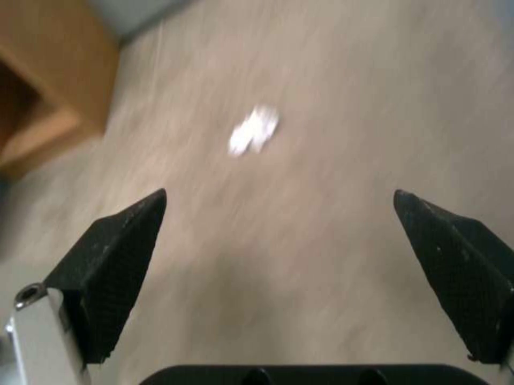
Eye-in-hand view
How wide should I open the fingers to get around the white tissue wad? In m, please.
In reality, the white tissue wad is 0.073 metres wide.
Find the distance between the white tissue wad and the camera. In m, please.
The white tissue wad sits 0.620 metres from the camera.
